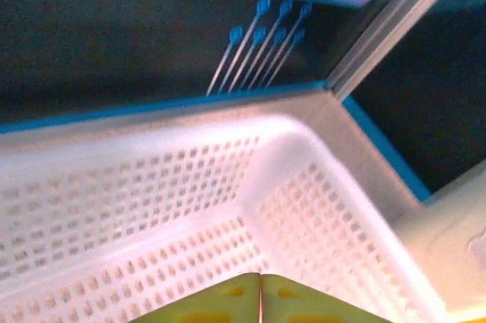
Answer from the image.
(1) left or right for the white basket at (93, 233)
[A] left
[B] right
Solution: [A]
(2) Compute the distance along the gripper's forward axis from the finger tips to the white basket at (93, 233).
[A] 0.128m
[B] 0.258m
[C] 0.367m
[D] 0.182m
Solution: [A]
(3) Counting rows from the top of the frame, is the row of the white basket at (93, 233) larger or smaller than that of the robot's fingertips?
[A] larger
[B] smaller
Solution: [B]
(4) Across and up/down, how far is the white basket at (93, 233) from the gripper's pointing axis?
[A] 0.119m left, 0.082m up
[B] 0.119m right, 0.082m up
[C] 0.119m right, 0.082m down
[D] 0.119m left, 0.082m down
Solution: [D]
